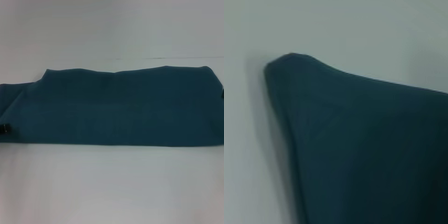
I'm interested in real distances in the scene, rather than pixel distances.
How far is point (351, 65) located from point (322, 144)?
2.51 inches

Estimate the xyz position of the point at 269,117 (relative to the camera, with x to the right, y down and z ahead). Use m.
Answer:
(-0.027, 0.002, 0.278)

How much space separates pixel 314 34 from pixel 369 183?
8.9 centimetres

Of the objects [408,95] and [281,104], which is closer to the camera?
[281,104]

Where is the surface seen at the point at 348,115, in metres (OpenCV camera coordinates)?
(0.005, 0.001, 0.296)

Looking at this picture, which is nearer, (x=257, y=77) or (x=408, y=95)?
(x=257, y=77)

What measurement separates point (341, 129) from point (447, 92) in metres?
0.087

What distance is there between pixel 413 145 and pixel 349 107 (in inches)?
1.35

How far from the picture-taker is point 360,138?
0.291 meters

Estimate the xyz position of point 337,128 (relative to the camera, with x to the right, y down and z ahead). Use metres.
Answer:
(0.000, 0.007, 0.287)

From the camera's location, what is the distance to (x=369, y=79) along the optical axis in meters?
0.322

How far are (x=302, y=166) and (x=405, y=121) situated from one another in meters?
0.071

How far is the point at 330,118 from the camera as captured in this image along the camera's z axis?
0.946 ft

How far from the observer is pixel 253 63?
294mm

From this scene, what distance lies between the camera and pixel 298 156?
10.41 inches

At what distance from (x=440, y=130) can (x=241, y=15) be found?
0.358 feet

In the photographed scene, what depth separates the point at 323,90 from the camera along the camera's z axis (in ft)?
0.973

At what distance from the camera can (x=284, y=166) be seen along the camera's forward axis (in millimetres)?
263

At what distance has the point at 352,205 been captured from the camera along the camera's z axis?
0.265 m

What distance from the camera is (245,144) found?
26.1cm
